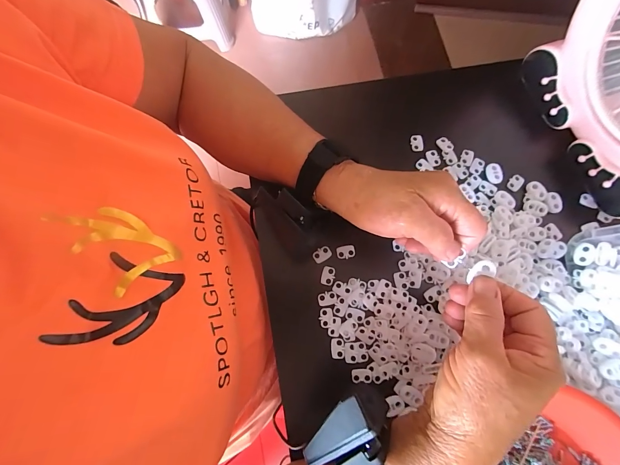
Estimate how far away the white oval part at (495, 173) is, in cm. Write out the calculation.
Edges: (494, 163), (494, 184)
True size ≈ 2.2 cm
Size in the image = 184 - 163 = 21 px
Focal length ≈ 300 px
Depth = focal length × true size / size in the image = 300 × 2.2 / 21 = 31.4 cm
